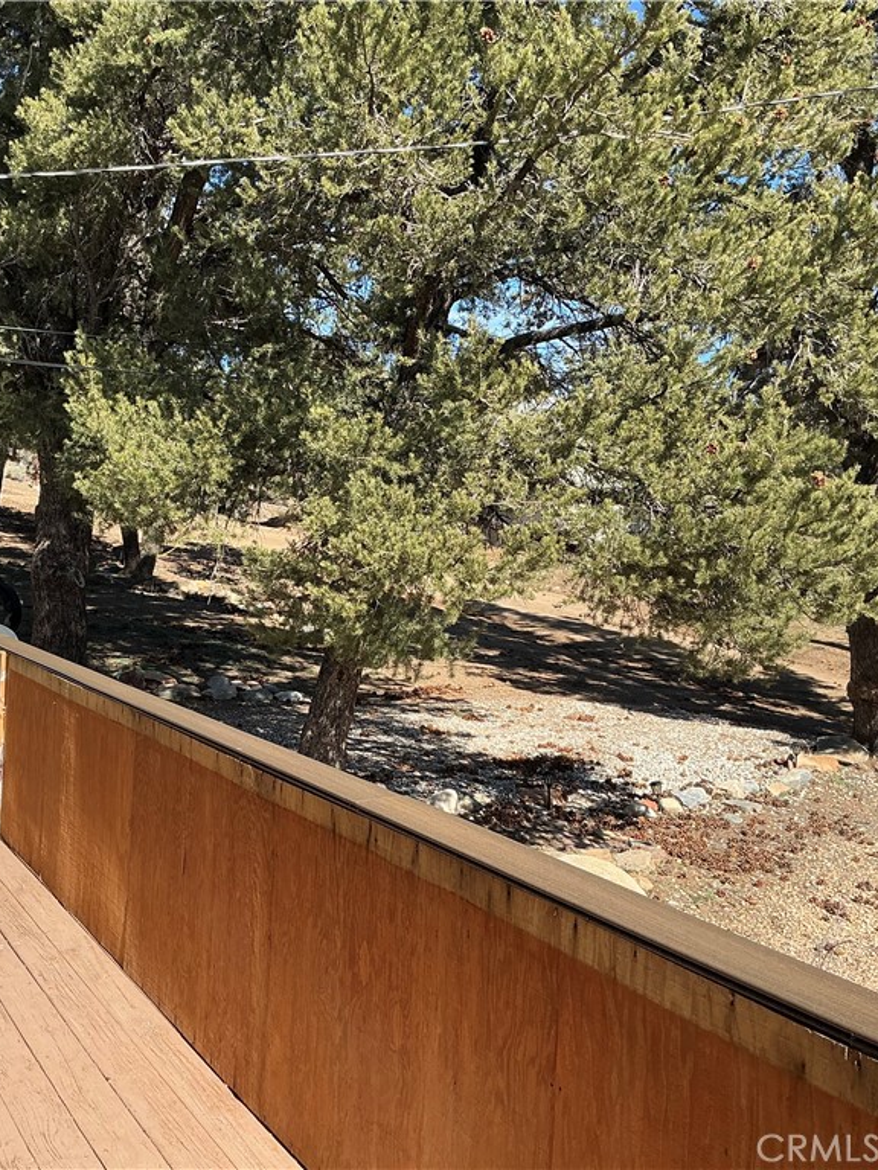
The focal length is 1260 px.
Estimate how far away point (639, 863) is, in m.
7.615
